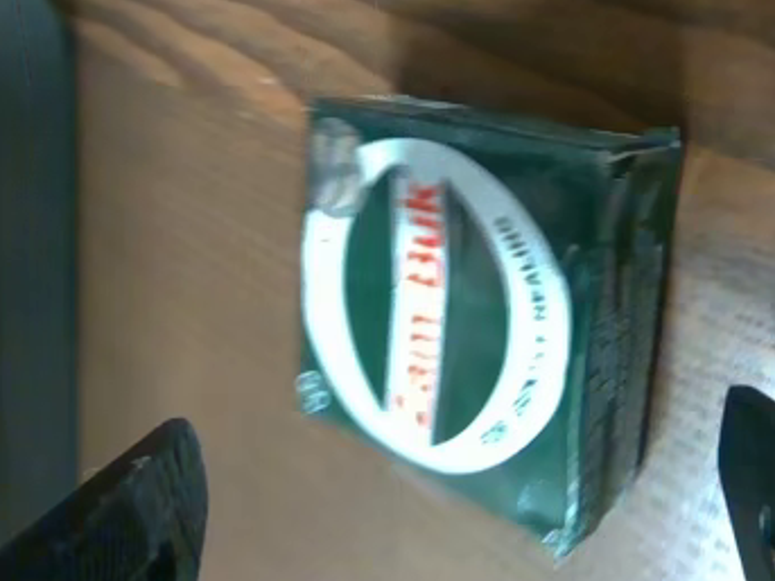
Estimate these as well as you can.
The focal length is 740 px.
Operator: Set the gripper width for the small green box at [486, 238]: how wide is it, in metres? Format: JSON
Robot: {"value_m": 0.06}
